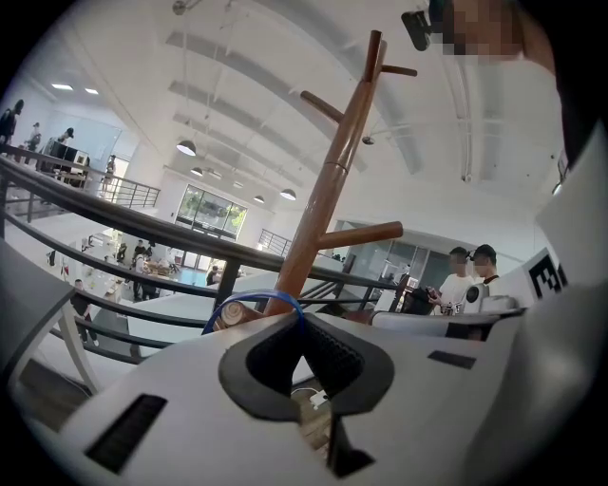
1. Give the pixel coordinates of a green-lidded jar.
I can't spot any green-lidded jar.
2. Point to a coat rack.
(328,179)
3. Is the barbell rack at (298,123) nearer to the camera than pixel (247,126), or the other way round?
I don't see a barbell rack.
